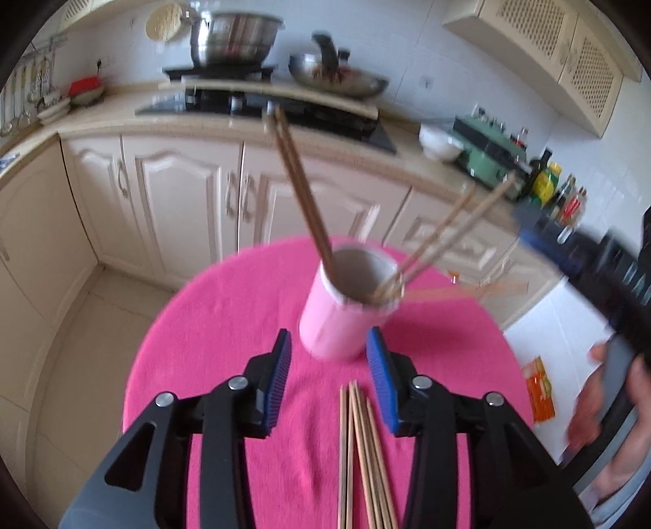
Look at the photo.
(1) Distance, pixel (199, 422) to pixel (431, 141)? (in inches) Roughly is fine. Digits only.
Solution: 31
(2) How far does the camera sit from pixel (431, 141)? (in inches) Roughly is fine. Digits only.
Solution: 25
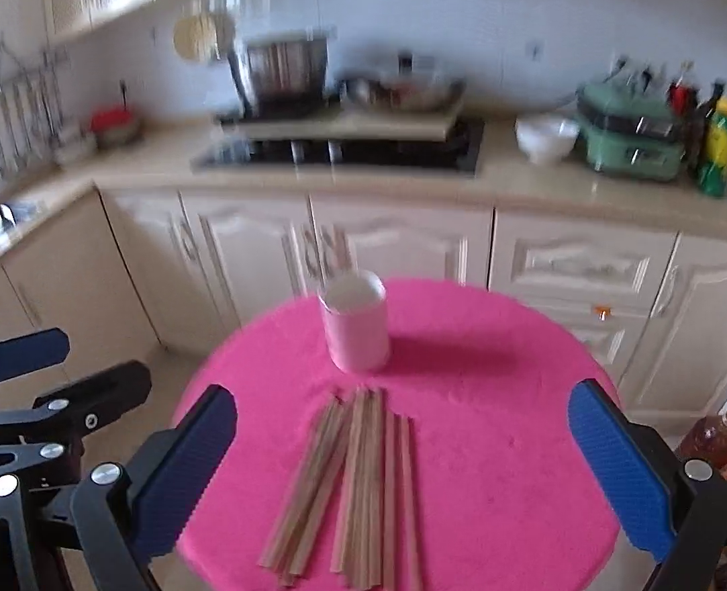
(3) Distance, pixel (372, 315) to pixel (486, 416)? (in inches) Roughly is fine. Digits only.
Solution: 7
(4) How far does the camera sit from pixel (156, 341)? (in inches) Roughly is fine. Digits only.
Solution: 60
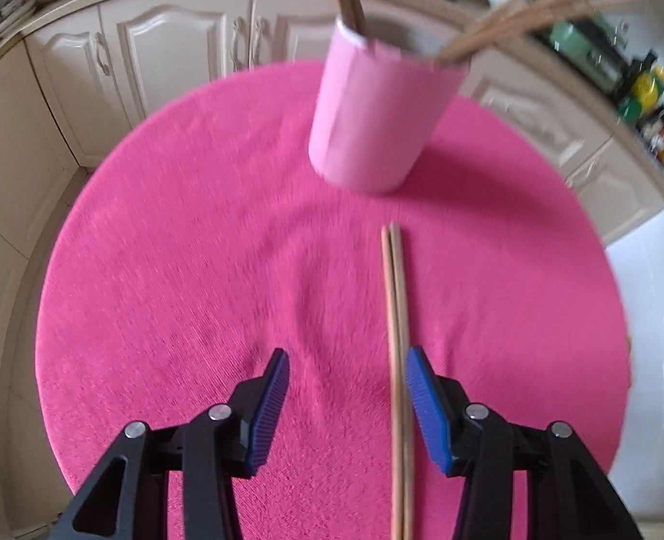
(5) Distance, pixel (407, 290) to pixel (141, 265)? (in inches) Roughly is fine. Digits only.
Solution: 7
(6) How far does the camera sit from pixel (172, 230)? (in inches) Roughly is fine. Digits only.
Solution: 7
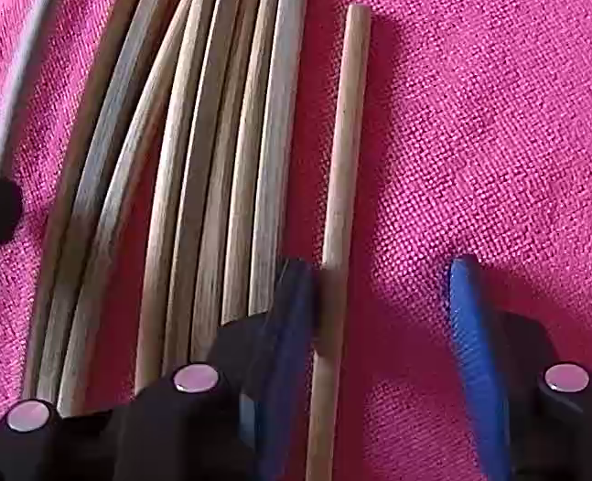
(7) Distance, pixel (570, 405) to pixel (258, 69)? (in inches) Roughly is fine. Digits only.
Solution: 4
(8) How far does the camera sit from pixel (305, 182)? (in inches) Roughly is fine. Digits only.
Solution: 5
